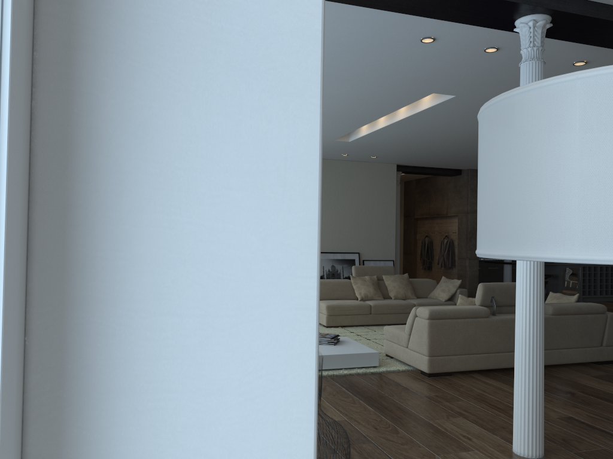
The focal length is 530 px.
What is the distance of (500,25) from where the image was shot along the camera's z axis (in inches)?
144

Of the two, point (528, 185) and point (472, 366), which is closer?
point (528, 185)

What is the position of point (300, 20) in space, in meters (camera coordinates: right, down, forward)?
(-0.01, -0.26, 0.65)

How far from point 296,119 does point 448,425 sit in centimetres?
390

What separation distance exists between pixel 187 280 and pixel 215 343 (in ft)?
0.27

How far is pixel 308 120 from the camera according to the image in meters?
0.66

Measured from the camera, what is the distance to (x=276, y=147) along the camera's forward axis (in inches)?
25.3

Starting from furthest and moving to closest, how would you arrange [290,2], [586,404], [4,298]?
[586,404] > [290,2] > [4,298]

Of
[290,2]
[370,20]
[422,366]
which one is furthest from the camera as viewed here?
[422,366]

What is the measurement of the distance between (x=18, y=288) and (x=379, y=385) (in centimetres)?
489

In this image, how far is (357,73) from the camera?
5.10m

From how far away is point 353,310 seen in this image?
8324mm

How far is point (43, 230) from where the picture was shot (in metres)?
0.56

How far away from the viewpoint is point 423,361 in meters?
5.46

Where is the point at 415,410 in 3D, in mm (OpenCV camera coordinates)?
(894, 1489, 4366)

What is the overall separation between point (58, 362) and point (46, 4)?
38 centimetres

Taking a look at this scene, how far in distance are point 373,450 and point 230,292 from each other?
10.7 feet

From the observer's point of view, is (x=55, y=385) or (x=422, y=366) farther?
(x=422, y=366)

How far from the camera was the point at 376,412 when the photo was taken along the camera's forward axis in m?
4.29

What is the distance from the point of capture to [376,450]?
3.51m

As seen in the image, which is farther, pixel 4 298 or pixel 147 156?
pixel 147 156

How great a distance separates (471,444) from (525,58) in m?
2.65

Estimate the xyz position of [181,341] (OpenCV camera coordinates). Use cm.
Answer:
(-14, 13, 60)
